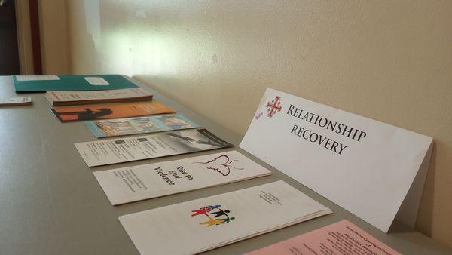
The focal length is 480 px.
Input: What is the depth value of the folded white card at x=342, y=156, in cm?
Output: 59.0 cm.
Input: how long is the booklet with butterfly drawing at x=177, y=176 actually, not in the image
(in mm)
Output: 212 mm.
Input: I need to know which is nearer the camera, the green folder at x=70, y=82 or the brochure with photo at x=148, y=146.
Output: The brochure with photo.
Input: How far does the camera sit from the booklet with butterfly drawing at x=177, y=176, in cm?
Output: 60.6 cm.
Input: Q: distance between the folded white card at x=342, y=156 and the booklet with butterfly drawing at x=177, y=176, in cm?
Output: 20.6 cm.
